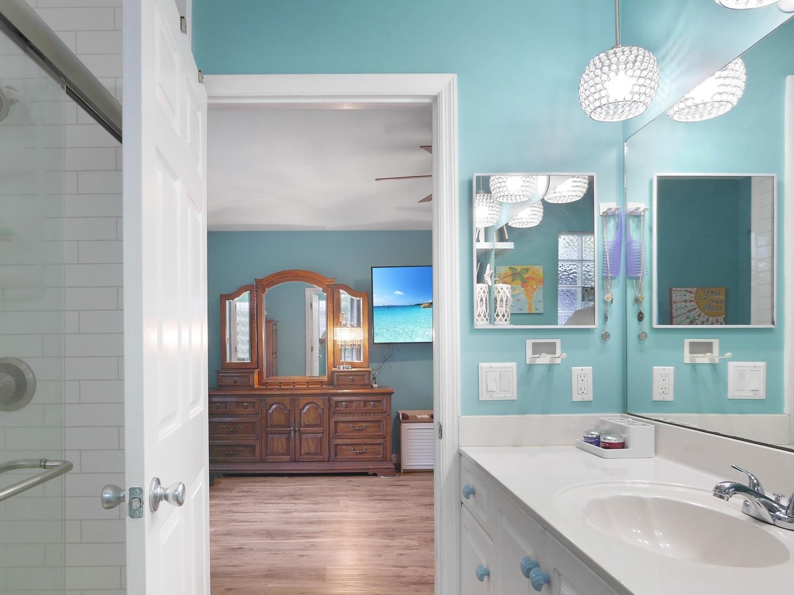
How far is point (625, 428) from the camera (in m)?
1.622
